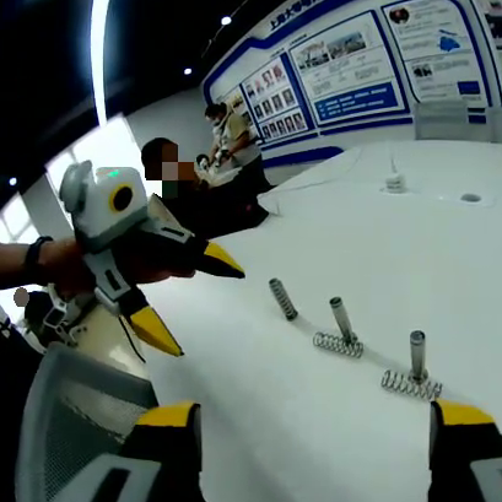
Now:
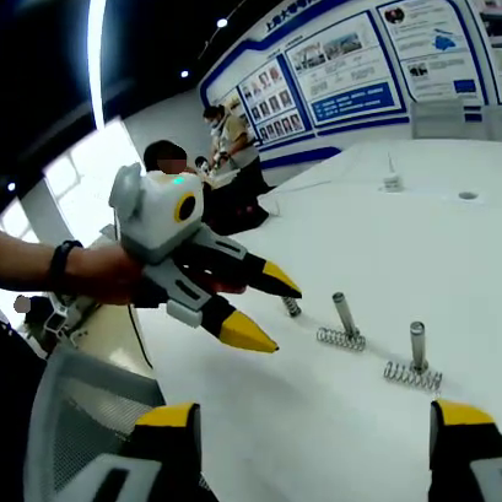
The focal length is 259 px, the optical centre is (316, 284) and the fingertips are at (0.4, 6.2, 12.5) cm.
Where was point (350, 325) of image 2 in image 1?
[347, 331]
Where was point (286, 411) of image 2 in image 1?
[284, 414]
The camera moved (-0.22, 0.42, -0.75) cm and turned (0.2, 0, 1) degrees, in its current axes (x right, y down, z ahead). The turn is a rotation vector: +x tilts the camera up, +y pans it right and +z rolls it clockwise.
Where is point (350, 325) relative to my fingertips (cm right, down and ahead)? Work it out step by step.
In image 1: (347, 331)
Lens distortion: small
Without the rotation = (347, 331) rotated by (-0.2, 0, -1) degrees = (348, 331)
Shift in y = 331 − 325 = 6 px, too small to triangulate
Depth by eye ≈ 26.0 cm
Right of the camera = (x − centre x) × depth ÷ focal length = (350 − 316) × 26.0 ÷ 259 = 3.4 cm
Down from the camera = (y − centre y) × depth ÷ focal length = (325 − 284) × 26.0 ÷ 259 = 4.1 cm
Offset = (right, down, depth) − fingertips = (3.4, 4.1, 26.0) − (0.4, 6.2, 12.5) = (3.0, -2.1, 13.5) cm
Between the fingers? no
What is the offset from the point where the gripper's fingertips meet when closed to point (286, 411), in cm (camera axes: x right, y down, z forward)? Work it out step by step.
In image 1: (284, 414)
Lens distortion: too large to triangulate
Depth by eye ≈ 22.4 cm
Right of the camera ≈ -2.8 cm
Down from the camera ≈ 12.1 cm
Offset = (right, down, depth) − fingertips = (-2.8, 12.1, 22.4) − (0.4, 6.2, 12.5) = (-3.2, 5.9, 9.9) cm
Between the fingers? no
